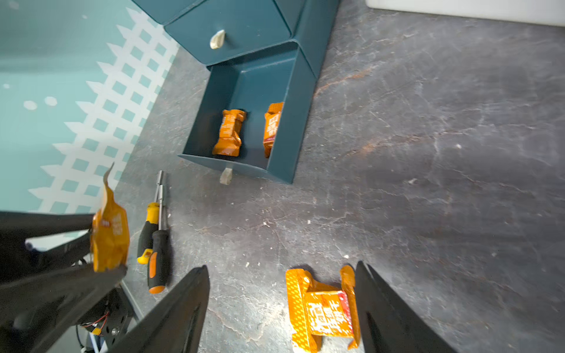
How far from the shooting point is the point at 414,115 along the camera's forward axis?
20.9 centimetres

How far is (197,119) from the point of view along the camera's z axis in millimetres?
344

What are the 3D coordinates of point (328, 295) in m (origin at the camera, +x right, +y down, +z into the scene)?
(0.047, 0.107, 0.182)

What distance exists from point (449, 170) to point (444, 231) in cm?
5.2

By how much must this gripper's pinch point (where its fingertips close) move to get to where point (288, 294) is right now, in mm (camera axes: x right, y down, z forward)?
(11, 74, 117)

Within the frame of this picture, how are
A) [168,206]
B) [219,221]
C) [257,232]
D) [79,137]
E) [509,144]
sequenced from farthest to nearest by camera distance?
[79,137] → [168,206] → [219,221] → [257,232] → [509,144]

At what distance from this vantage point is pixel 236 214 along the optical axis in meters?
0.30

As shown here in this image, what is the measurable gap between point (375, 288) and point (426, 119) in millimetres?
190

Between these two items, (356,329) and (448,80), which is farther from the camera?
(448,80)

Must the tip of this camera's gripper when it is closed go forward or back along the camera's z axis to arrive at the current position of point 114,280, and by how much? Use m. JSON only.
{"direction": "forward", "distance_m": 0.045}

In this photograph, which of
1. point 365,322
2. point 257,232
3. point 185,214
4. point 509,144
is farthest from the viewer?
point 185,214

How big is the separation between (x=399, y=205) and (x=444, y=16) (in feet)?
0.69

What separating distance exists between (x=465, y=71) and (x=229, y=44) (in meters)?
0.28

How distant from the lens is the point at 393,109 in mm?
223

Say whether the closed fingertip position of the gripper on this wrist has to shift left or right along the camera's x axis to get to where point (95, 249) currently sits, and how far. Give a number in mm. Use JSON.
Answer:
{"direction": "left", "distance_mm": 122}

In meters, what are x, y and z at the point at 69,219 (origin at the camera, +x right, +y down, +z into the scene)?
(-0.158, 0.035, 0.149)

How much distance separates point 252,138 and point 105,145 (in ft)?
1.85

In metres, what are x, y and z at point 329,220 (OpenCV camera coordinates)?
(0.058, 0.052, 0.224)

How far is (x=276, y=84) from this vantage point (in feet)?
1.12

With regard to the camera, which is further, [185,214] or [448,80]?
[185,214]

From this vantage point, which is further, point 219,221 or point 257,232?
point 219,221

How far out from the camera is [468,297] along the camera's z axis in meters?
0.15

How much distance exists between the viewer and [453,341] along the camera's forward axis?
0.14 metres

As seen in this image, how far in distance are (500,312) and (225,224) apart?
0.29 metres

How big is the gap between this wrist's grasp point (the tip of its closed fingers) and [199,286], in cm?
3.7

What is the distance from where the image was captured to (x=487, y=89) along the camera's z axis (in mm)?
182

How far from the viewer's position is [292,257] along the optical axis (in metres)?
0.23
